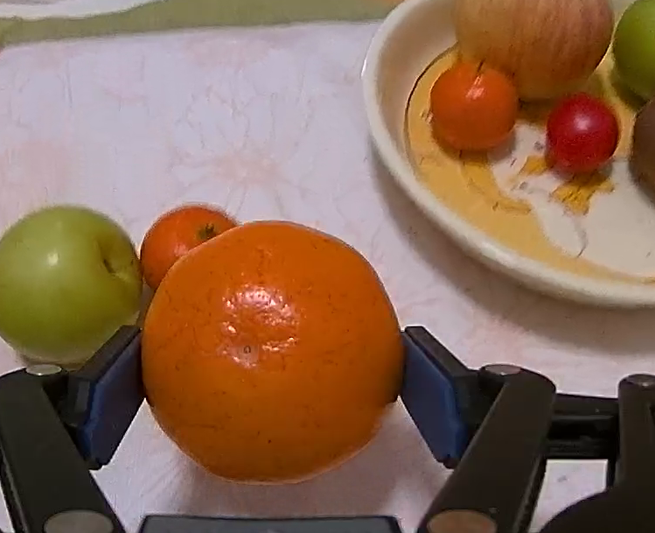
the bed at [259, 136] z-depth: 282 millimetres
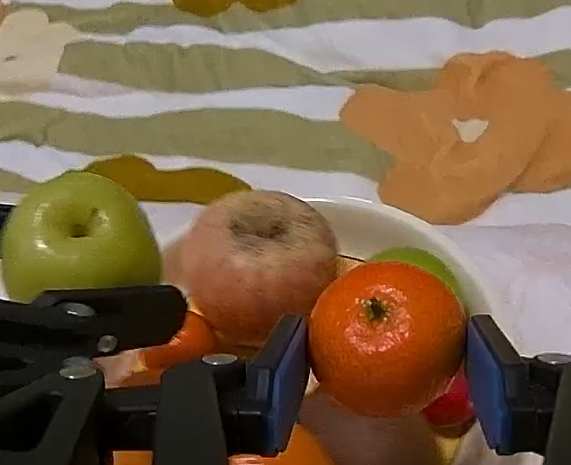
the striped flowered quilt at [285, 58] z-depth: 786 millimetres
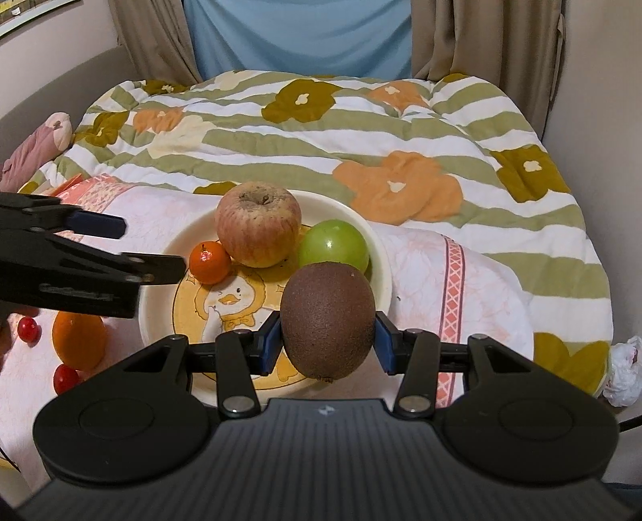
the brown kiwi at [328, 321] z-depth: 117 millimetres
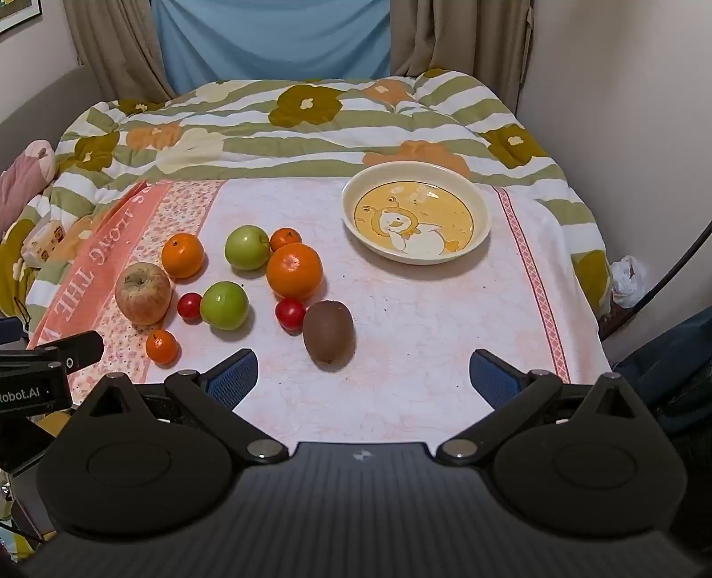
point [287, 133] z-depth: 927 millimetres
